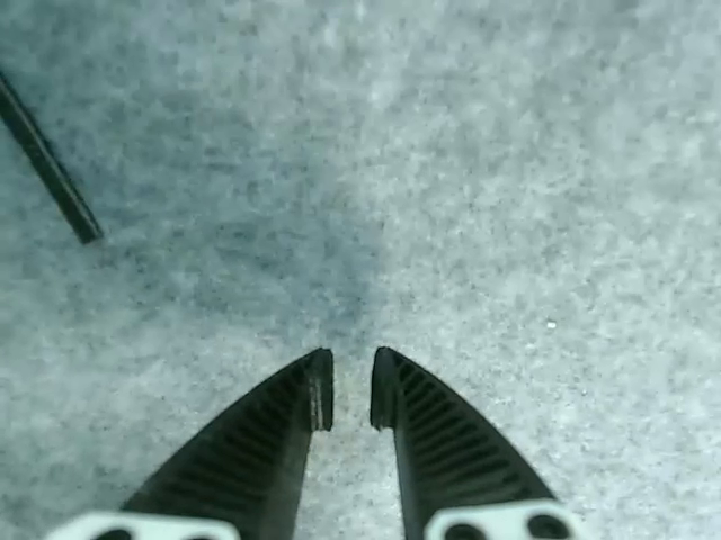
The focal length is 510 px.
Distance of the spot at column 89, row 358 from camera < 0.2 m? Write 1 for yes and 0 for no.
1
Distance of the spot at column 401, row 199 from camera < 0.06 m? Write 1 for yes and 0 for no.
0
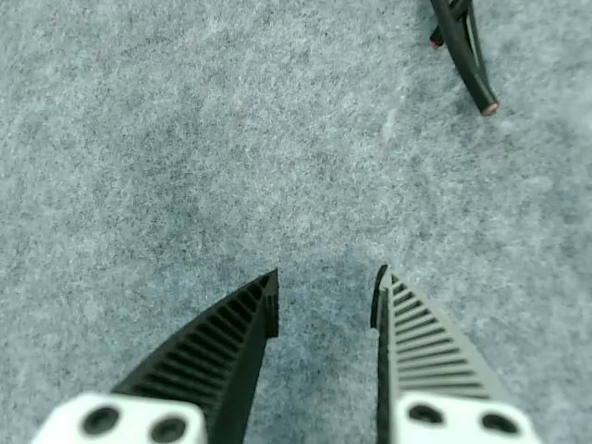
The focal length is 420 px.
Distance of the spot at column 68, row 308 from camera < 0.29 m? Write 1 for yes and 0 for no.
1
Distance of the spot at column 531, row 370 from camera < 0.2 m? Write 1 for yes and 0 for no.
1
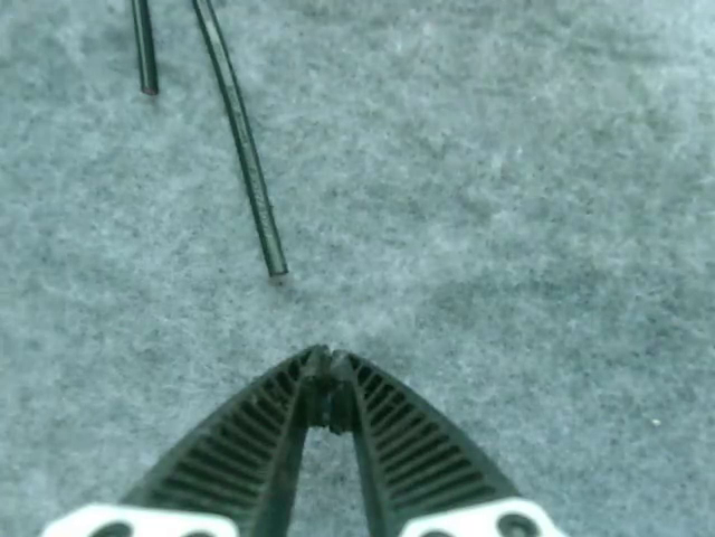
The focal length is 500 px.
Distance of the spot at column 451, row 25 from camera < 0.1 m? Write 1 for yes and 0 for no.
0
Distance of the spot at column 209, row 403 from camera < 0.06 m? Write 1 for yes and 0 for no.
0
